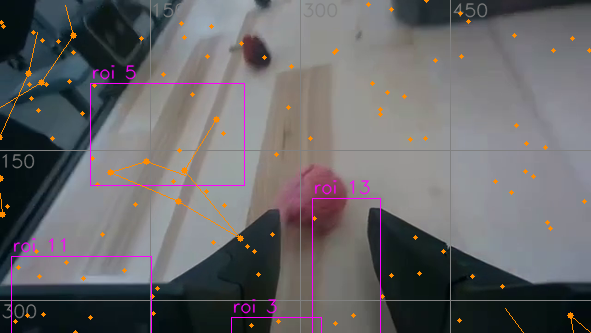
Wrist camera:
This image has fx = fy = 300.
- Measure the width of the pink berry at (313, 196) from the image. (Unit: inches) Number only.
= 1.0
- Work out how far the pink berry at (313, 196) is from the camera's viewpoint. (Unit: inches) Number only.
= 4.5
